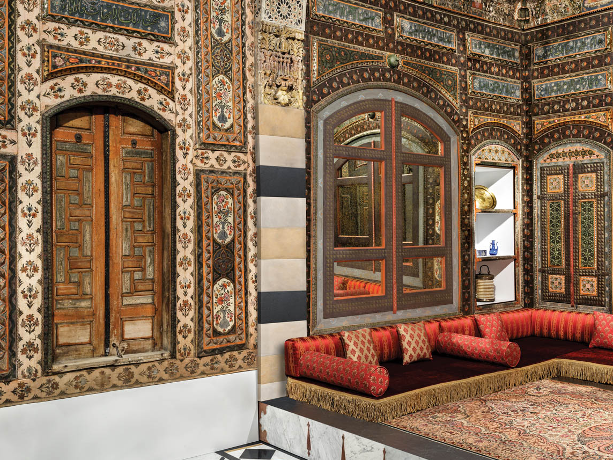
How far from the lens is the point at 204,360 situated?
512 cm

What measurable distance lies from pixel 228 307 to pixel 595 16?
210 inches

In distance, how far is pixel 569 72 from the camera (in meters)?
7.23

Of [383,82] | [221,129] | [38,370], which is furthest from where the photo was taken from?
[383,82]

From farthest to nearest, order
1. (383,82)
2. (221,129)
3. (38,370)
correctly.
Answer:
(383,82)
(221,129)
(38,370)

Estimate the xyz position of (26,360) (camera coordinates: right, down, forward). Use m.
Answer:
(-1.93, 0.90, 4.33)

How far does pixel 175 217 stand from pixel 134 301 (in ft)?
2.49

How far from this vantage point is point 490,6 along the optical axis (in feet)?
24.0

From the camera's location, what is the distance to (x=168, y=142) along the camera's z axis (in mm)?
5008

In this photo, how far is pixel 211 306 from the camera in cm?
517

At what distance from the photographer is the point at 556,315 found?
7.14 m

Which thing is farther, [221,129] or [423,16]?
[423,16]

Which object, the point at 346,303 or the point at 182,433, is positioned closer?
the point at 182,433

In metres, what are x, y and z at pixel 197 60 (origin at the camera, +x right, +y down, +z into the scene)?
(-0.89, -1.39, 5.11)

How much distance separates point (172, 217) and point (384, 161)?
2.35 metres

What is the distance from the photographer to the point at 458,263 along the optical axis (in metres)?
6.92

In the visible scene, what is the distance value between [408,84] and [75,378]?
4.29 meters

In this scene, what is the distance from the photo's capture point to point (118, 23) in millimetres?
4726

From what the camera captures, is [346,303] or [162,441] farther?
[346,303]

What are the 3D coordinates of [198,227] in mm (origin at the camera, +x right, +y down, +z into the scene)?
(-885, -22, 5106)

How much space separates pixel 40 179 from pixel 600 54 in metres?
6.05

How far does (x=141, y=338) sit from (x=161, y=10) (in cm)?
262

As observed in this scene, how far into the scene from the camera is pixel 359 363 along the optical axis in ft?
15.7
